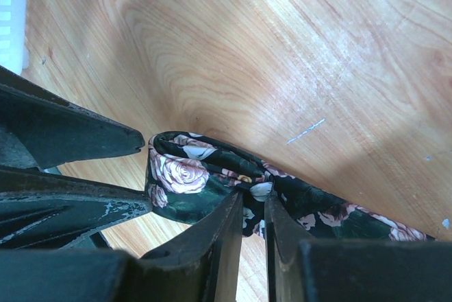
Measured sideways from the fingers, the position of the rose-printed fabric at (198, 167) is 2.6 cm to the left.
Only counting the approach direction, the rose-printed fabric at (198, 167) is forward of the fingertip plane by 0.7 cm.
